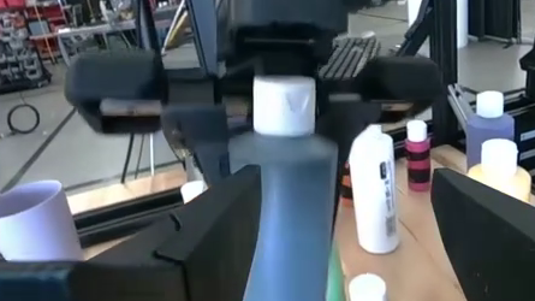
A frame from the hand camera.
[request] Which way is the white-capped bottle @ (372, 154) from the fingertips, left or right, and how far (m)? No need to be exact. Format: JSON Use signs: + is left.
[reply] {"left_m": -0.05}
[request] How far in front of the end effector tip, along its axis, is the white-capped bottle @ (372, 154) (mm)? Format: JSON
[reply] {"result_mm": 274}
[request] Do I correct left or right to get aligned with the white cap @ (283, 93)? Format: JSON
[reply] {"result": "left"}
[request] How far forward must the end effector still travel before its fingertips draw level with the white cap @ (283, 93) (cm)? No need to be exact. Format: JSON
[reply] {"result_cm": 6}
